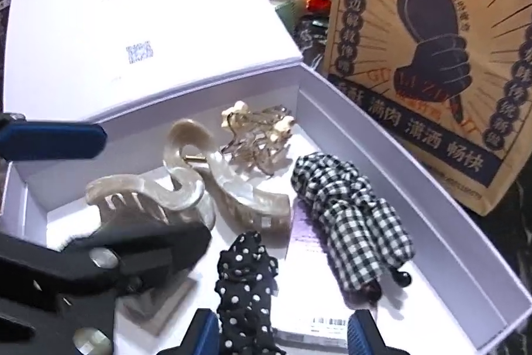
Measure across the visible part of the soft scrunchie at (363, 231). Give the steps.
Real span ≈ 3.9 cm
Edges: (324, 235), (390, 204)
Apparent span = √((390 − 324)² + (235 − 204)²) = 73 px
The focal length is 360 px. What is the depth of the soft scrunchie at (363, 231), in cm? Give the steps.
Depth = focal length × real span / apparent span = 360 × 3.9 / 73 = 19.2 cm
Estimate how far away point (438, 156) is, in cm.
22.7
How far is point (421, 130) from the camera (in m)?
0.224
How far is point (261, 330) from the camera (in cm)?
15.6
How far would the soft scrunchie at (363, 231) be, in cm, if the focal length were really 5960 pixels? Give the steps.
Depth = focal length × real span / apparent span = 5960 × 3.9 / 73 = 318.4 cm
